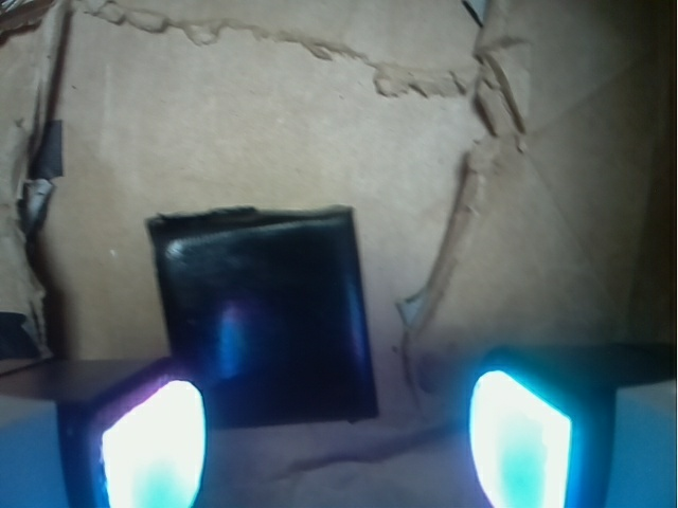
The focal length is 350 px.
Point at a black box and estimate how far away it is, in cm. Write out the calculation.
Position in the image: (265, 312)
Opposite edges: (167, 330), (363, 304)
Apparent size = sqrt((363 - 167)**2 + (330 - 304)**2) = 198 px
True size ~ 4.1 cm
Depth = focal length * true size / apparent size = 350 * 4.1 / 198 = 7.2 cm
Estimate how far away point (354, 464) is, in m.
0.093
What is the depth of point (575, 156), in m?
0.086
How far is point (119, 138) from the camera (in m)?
0.083
